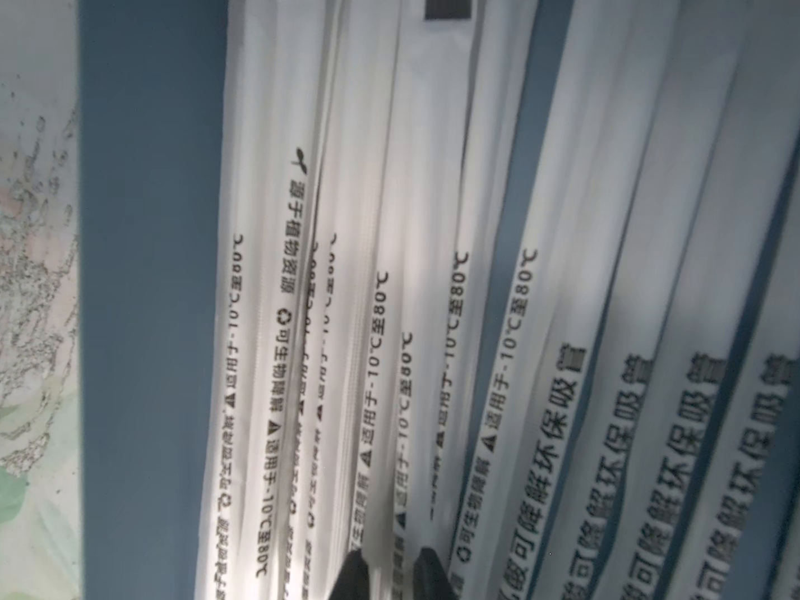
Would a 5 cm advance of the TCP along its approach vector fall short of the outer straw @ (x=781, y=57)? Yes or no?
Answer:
no
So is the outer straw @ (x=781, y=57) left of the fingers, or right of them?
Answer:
The answer is right.
